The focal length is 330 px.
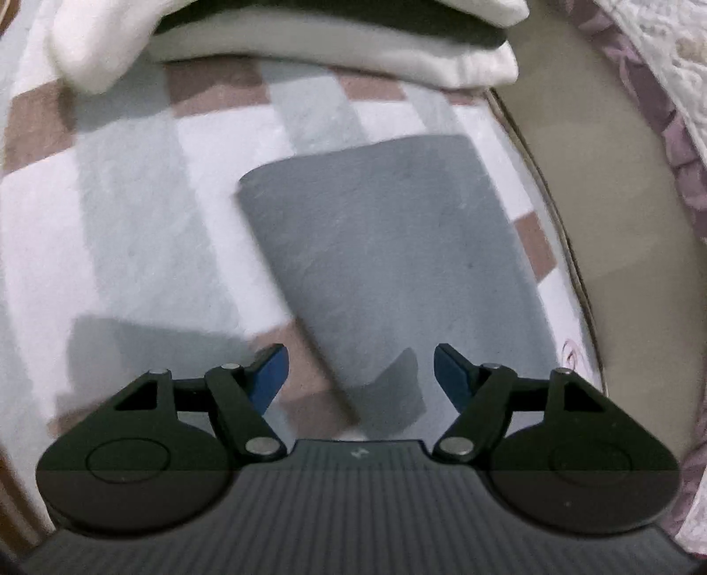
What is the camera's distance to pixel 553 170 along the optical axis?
14.56 inches

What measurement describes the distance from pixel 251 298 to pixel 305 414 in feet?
0.22

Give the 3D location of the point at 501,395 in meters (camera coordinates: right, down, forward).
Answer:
(0.040, 0.031, 0.083)

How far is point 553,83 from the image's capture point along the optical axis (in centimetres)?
32.1

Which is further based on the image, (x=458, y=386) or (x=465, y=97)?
(x=465, y=97)

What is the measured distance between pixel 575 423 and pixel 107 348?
17.4 centimetres

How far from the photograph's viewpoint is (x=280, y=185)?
0.18 metres

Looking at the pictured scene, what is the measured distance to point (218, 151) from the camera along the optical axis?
17.2 cm

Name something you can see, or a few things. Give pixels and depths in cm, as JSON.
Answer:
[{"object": "checked mat", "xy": [132, 212], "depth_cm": 13.6}]

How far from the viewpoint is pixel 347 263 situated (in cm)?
18.4

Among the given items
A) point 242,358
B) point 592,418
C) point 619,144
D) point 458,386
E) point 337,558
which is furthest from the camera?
point 619,144

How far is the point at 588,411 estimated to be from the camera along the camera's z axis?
2.81 inches

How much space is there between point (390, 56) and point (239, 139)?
5.99 inches

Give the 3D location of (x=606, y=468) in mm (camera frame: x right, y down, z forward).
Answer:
(50, 37, 45)

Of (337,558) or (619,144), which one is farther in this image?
(619,144)

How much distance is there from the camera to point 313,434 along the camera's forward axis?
0.16 meters

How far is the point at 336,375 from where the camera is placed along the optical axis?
175 mm

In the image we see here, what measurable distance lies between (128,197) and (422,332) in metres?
0.19
